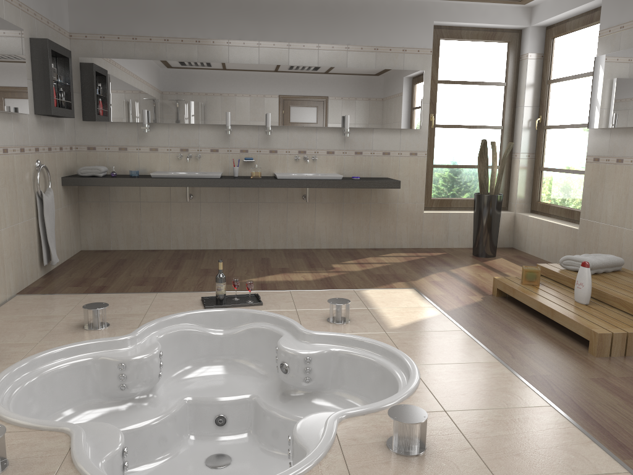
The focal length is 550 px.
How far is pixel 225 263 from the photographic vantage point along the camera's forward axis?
5.15 meters

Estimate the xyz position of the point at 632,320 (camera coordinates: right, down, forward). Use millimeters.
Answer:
(1856, 488, 3217)

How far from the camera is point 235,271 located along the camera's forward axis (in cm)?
486

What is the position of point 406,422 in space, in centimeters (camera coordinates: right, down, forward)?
(33, 67, 200)

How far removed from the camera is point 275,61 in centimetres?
558

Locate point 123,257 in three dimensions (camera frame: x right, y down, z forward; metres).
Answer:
(-1.88, 0.20, 5.33)

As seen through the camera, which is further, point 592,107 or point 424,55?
point 424,55

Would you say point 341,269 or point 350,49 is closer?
point 341,269

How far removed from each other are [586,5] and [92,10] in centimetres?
463

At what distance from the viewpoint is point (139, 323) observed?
3.43m

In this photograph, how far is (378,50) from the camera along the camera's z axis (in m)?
5.70

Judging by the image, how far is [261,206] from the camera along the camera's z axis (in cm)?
581

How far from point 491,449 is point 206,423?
1.83m

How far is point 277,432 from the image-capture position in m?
3.14

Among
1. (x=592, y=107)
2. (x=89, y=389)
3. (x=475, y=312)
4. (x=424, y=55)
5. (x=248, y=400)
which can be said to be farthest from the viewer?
(x=424, y=55)

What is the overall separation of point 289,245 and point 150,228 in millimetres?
1464

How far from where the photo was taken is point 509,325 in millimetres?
3520

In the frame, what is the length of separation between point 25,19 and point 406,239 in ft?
13.5

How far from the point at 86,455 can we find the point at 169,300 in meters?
2.01

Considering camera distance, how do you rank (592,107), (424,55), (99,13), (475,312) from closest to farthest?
(475,312) → (592,107) → (99,13) → (424,55)

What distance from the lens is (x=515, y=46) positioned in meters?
6.05

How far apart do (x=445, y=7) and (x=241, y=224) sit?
3.12 metres

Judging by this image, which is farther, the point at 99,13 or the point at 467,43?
the point at 467,43
